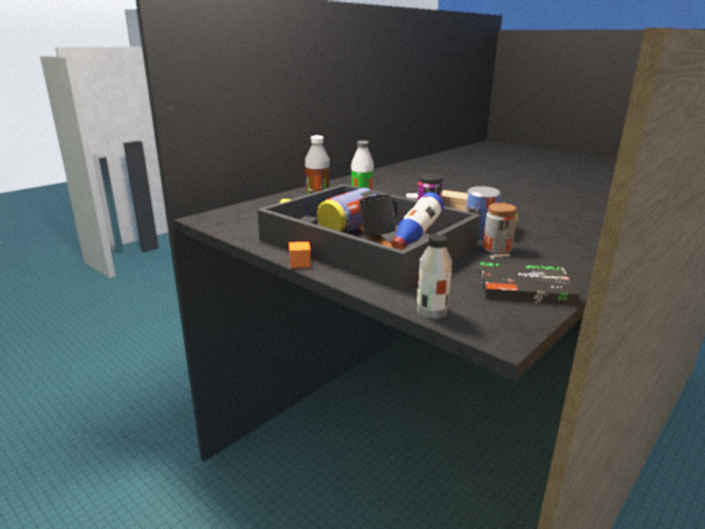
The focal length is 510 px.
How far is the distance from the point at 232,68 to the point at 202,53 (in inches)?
3.72

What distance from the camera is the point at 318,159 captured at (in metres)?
1.356

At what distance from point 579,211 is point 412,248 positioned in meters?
0.709

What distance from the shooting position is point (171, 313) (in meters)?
2.519

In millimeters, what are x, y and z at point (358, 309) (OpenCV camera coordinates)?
(11, 82, 937)

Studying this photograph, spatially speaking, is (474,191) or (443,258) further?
(474,191)

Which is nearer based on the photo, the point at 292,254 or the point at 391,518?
the point at 292,254

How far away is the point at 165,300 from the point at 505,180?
1802mm

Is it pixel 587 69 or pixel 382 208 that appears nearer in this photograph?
pixel 382 208

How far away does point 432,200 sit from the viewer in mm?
1096

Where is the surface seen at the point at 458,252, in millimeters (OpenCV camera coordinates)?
(228, -25, 1101)

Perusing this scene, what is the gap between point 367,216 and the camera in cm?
110.6

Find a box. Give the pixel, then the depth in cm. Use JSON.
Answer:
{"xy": [527, 283], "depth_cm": 93.6}

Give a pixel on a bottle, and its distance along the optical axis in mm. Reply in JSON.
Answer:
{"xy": [434, 279], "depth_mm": 833}

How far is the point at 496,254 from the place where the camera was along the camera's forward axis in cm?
112.1

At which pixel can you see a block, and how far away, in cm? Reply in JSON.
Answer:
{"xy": [300, 255], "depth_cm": 103.7}

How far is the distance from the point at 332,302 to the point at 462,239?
0.879m

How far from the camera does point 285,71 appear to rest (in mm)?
1452

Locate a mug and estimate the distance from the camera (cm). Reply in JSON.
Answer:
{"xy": [378, 214], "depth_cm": 109.7}

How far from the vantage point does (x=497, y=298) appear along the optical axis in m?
0.922

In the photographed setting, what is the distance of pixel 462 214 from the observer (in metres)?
1.153
